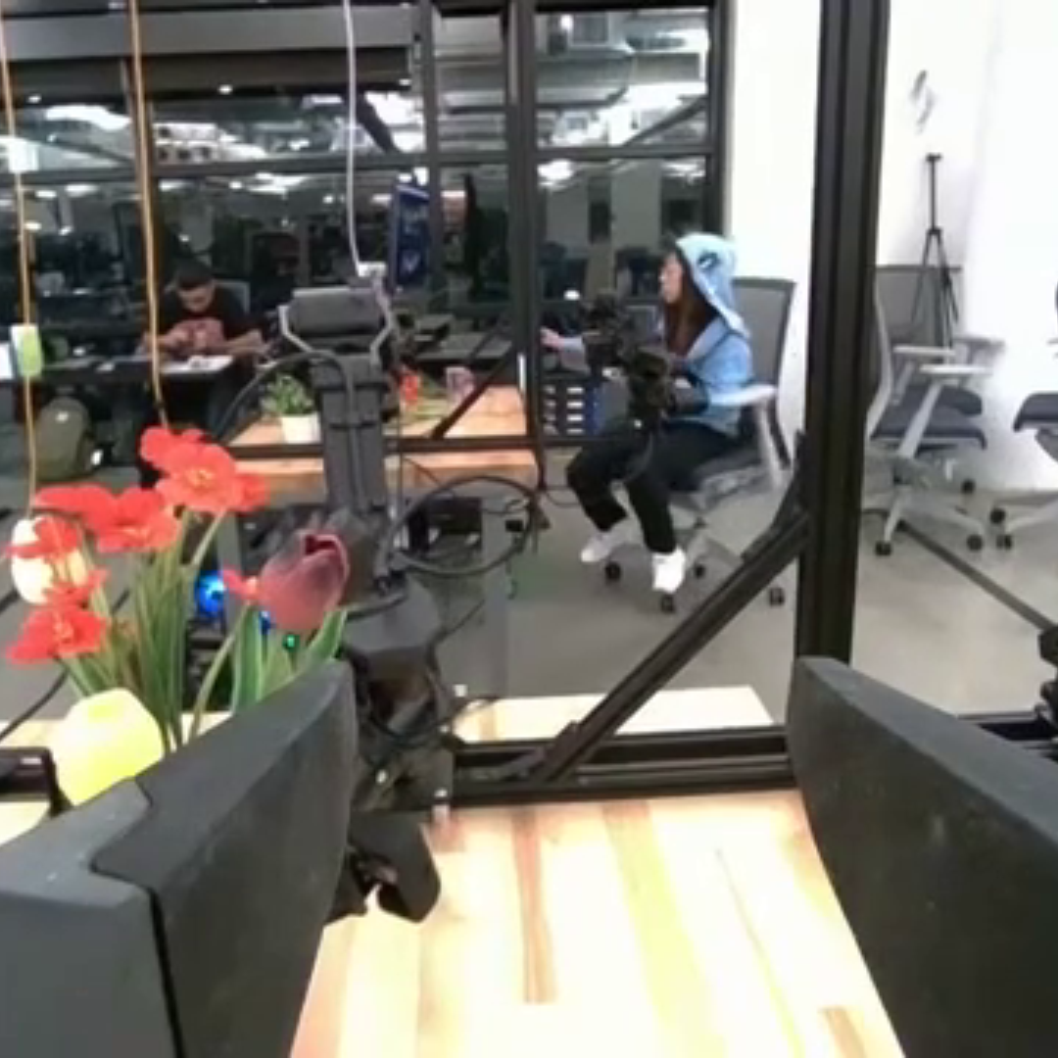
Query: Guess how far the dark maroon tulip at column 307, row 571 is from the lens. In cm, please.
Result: Approximately 41.1 cm.
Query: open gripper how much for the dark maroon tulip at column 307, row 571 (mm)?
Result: Something like 43 mm.
